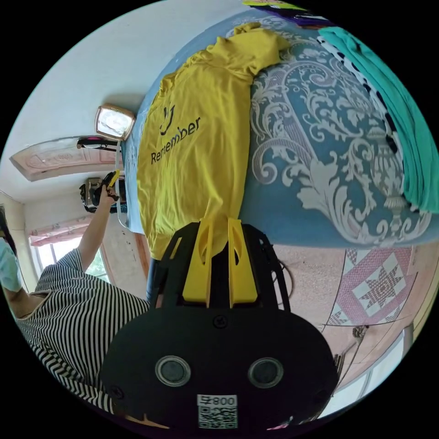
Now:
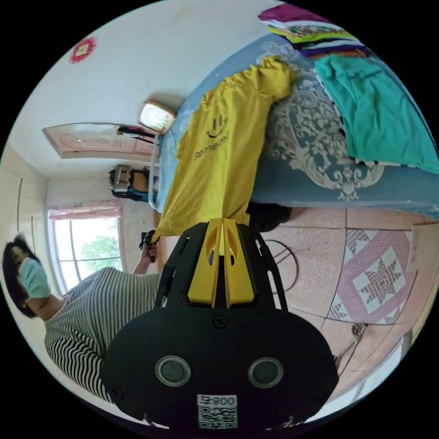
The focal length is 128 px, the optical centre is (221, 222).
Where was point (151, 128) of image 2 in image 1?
[112, 135]
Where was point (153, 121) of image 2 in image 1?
[112, 127]
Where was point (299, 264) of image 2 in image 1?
[294, 277]
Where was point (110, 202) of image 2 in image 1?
[86, 219]
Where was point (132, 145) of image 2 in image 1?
[97, 155]
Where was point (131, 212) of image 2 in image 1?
[109, 226]
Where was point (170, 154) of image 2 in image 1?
[132, 163]
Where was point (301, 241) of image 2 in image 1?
[295, 253]
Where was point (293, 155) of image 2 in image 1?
[306, 178]
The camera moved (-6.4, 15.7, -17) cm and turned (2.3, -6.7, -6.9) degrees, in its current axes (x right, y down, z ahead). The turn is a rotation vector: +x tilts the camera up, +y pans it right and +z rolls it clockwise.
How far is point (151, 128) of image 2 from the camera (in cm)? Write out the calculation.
Same point in image 1: (112, 135)
Lens distortion: too large to triangulate
Depth by eye ≈ 118.8 cm
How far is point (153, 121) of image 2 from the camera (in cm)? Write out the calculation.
Same point in image 1: (112, 127)
Lens distortion: too large to triangulate
Depth by eye ≈ 107.6 cm
